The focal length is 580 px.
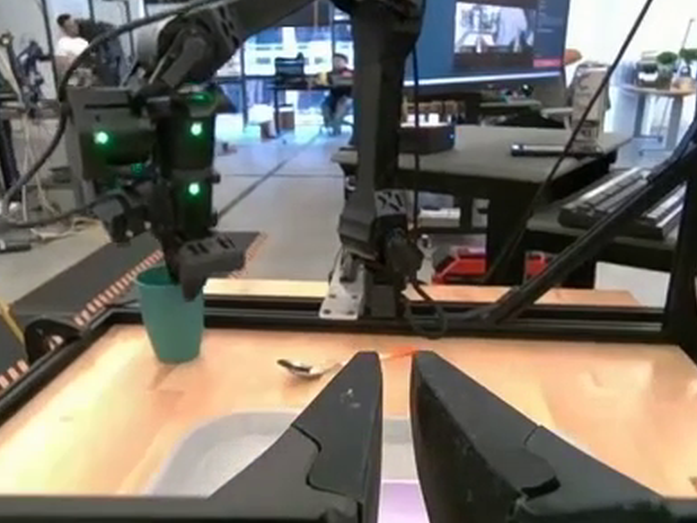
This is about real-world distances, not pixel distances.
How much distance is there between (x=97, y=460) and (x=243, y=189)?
4.93 meters

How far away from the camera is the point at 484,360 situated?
688mm

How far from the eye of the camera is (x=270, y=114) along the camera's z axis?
605.4 cm

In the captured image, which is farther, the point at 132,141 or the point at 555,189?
the point at 555,189

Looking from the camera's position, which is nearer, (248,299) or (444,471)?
(444,471)

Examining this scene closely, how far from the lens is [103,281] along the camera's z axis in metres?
3.36

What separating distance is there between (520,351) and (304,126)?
573.0 cm

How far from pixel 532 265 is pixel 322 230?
312.1 centimetres

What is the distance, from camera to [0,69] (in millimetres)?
4477

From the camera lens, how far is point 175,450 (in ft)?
1.65

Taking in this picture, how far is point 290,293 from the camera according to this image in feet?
2.81

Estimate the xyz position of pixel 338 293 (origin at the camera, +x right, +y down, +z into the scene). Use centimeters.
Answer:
(-1.5, 4.6, 81.4)

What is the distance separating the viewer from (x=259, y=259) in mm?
3557

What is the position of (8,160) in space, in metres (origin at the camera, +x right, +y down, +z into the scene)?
(-2.757, -0.812, 4.654)

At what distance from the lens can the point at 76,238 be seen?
4231 mm

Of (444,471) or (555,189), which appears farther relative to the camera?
(555,189)

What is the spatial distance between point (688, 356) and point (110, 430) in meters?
0.66

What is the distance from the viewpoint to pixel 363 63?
67.1 cm

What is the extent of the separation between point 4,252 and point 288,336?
3.92 metres

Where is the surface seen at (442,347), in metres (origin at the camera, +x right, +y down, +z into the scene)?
(0.116, 0.107, 0.720)

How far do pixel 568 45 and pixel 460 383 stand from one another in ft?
5.74

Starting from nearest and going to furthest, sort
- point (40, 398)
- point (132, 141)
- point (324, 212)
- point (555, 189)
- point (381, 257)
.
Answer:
point (132, 141) < point (40, 398) < point (381, 257) < point (555, 189) < point (324, 212)

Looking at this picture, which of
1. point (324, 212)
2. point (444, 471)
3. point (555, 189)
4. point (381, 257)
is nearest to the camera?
point (444, 471)
